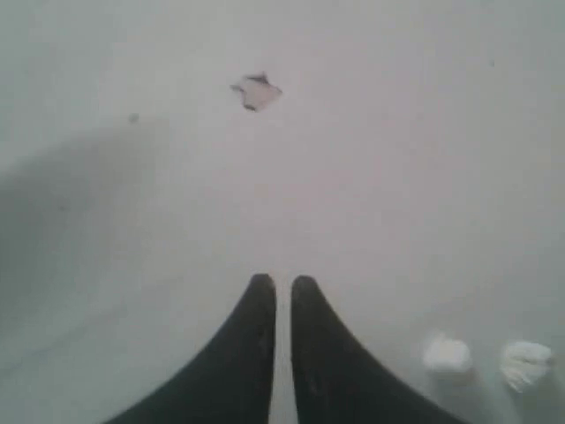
If things can only be pushed rightward in the camera's view, which of the small pale flat scrap at pixel column 257, row 91 or the lumps at pixel column 448, row 356 should be pushed to widen the gap between them?

The lumps

Suppose someone exchanges the positions of the small pale flat scrap at pixel column 257, row 91 and the lumps at pixel column 448, row 356; where would the small pale flat scrap at pixel column 257, row 91 sit relative to the lumps at pixel column 448, row 356 in the photo, right or left?

Right

Using screen coordinates where y increases downward, is the dy needed to move a cursor from the lumps at pixel column 448, row 356 to the small pale flat scrap at pixel column 257, row 91 positive or negative?

Negative

